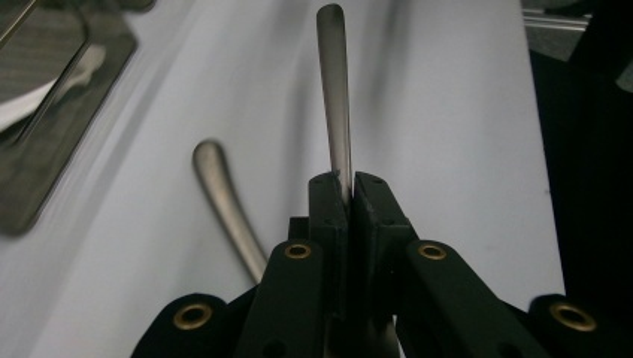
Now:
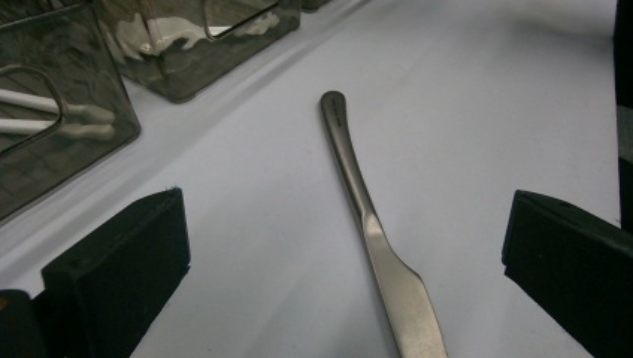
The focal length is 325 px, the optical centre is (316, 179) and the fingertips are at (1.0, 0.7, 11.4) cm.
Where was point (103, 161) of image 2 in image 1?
out of view
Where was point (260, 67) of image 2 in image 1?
[109, 131]
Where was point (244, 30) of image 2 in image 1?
[65, 88]
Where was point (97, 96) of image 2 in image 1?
out of view
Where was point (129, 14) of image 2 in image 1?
out of view
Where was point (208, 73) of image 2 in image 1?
[41, 176]
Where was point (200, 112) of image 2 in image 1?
[53, 240]
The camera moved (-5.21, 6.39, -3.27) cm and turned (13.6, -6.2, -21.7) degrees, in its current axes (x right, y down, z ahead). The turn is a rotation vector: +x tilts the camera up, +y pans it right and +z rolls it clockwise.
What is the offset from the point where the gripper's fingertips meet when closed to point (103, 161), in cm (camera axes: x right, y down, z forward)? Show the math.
In image 1: out of view, so can't triangulate
Estimated depth ≈ 18.2 cm
Right of the camera = (x − centre x) × depth ÷ focal length = (103 − 316) × 18.2 ÷ 325 = -11.9 cm
Down from the camera = (y − centre y) × depth ÷ focal length = (161 − 179) × 18.2 ÷ 325 = -1.0 cm
From the fingertips = (right, down, depth) − fingertips = (-11.9, -1.0, 18.2) − (1.0, 0.7, 11.4) = (-12.9, -1.7, 6.8) cm
If I closed now, would that point be between the fingertips? no
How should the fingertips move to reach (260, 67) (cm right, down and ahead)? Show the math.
In image 1: (109, 131)
Lens distortion: small
Corrected for the turn = (109, 131) rotated by (-13.6, 6.2, 21.7) degrees = (175, 147)
Parallax in x = 175 − 260 = -85 px
Pixels from centre = 175 − 316 = -141 px
Depth = (focal length × move right − pixels from centre × move ahead) ÷ parallax = (325 × (-5.21) − (-141) × (-3.27)) ÷ (-85) = (-1693.25 − 461.07) ÷ (-85) = -2154.32 ÷ (-85) = 25.3 cm
Right of the camera = (x − centre x) × depth ÷ focal length = (260 − 316) × 25.3 ÷ 325 = -4.4 cm
Down from the camera = (y − centre y) × depth ÷ focal length = (67 − 179) × 25.3 ÷ 325 = -8.7 cm
From the fingertips = (right, down, depth) − fingertips = (-4.4, -8.7, 25.3) − (1.0, 0.7, 11.4) = (-5.4, -9.4, 13.9) cm
If I closed now, would that point be between the fingertips? no
